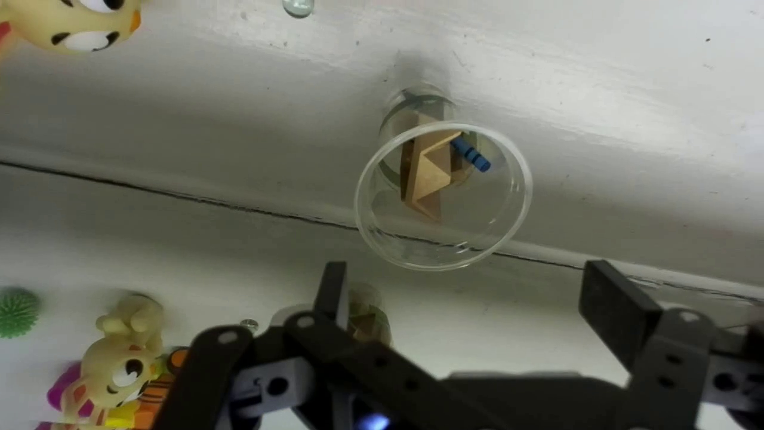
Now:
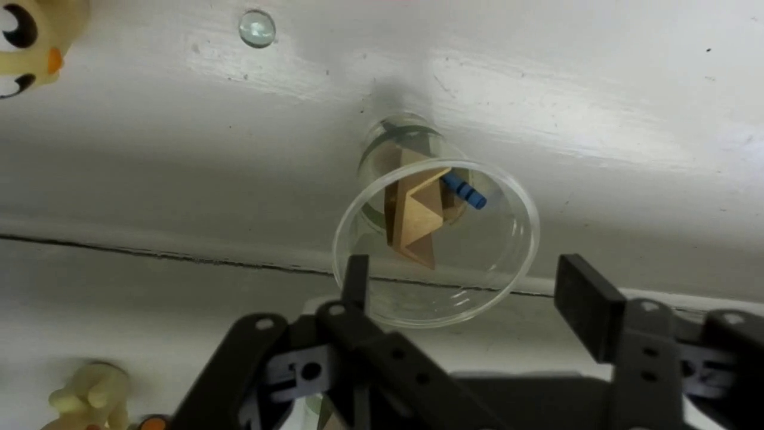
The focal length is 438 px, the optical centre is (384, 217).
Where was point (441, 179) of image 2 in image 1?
[452, 143]
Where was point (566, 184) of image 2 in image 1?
[567, 159]
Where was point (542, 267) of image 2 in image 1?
[541, 235]
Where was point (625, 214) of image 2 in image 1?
[621, 190]
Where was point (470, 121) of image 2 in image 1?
[482, 94]
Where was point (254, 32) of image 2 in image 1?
[295, 3]
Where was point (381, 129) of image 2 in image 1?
[401, 97]
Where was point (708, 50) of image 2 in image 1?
[707, 40]
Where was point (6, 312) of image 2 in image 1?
[63, 242]
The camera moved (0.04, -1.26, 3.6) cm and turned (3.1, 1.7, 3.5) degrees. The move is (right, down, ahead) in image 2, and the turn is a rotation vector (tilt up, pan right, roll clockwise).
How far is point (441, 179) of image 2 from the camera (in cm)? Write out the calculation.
Match in image 1: (452, 143)
Lens distortion: small
Corrected for the turn = (452, 143) rotated by (-3.1, -1.7, -3.5) degrees = (434, 164)
Disparity in y = 164 - 179 = -15 px
Pixels from centre = 164 - 217 = -53 px
Depth = (focal length * move down - pixels from centre * move ahead) / disparity = (438 * (-1.26) - (-53) * 3.6) / (-15) = (-551.88 - (-190.8)) / (-15) = -361.08 / (-15) = 24.1 cm
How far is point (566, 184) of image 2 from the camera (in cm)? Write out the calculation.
Match in image 1: (567, 159)
Lens distortion: small
Corrected for the turn = (567, 159) rotated by (-3.1, -1.7, -3.5) degrees = (548, 173)
Disparity in x = 548 - 566 = -18 px
Pixels from centre = 548 - 384 = 164 px
Depth = (focal length * move right - pixels from centre * move ahead) / disparity = (438 * 0.04 - 164 * 3.6) / (-18) = (17.52 - 590.4) / (-18) = -572.88 / (-18) = 31.8 cm
